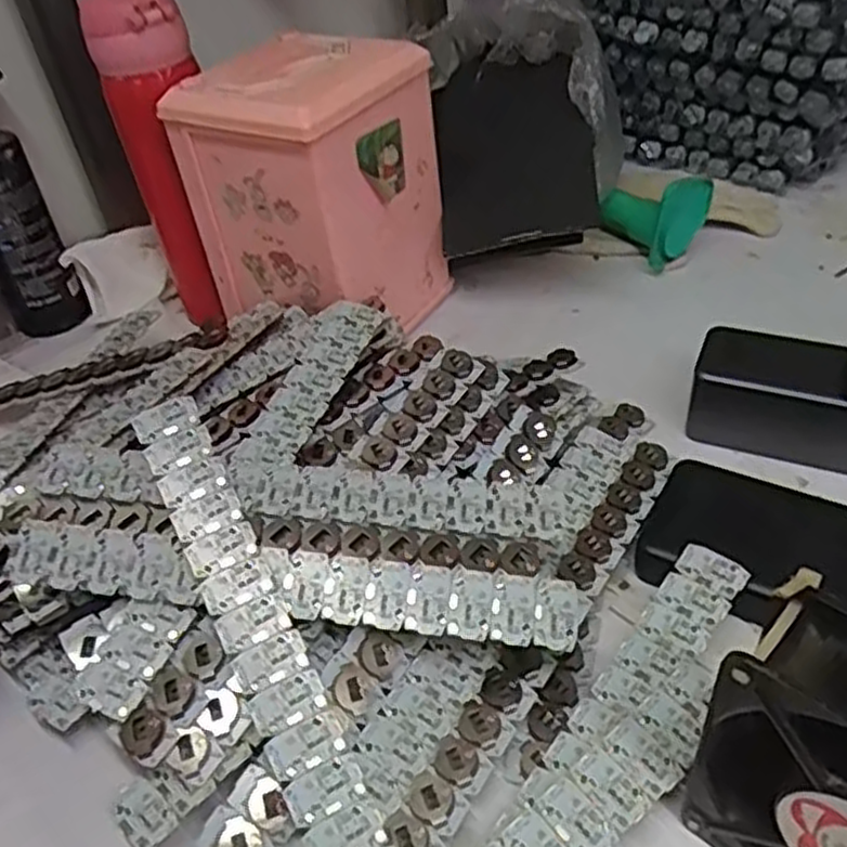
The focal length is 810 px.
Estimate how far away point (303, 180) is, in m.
0.475
